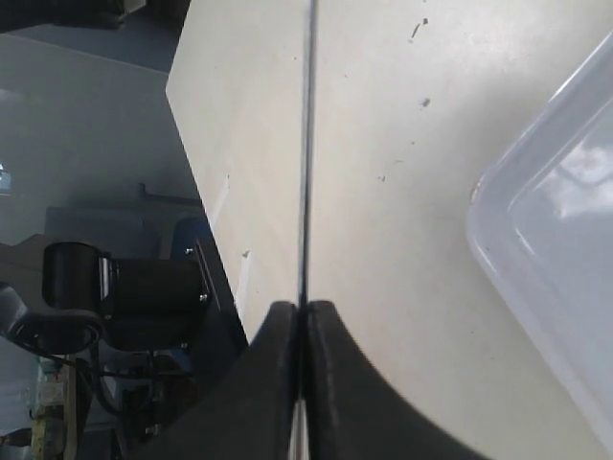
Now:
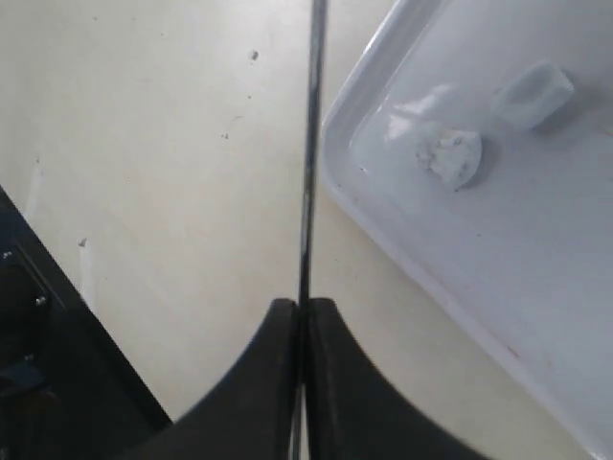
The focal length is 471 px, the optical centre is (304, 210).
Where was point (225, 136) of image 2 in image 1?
[382, 178]
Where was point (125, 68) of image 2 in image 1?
[310, 104]
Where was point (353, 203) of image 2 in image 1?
[501, 272]
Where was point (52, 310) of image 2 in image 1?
[209, 307]
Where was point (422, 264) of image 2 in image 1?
[574, 364]
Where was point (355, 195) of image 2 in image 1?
[505, 264]
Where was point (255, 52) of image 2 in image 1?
[427, 99]
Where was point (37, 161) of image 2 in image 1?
[228, 176]
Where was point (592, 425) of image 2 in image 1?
out of view
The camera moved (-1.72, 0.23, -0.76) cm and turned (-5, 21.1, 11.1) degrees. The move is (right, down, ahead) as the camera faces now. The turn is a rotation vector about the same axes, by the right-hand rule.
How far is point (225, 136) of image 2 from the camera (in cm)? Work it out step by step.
Match in image 1: (382, 178)
Lens distortion: small
With the camera's turn undone = (382, 178) rotated by (5, -21.1, -11.1) degrees = (195, 138)
Disparity in x = 195 - 225 = -30 px
Pixels from centre = 195 - 304 = -109 px
Depth = (focal length × move right - pixels from centre × move ahead) / disparity = (471 × (-1.72) - (-109) × (-0.76)) / (-30) = (-810.12 - 82.84) / (-30) = -892.96 / (-30) = 29.8 cm
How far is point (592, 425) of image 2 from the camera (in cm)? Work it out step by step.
Match in image 1: out of view, so can't triangulate
Depth ≈ 18.5 cm
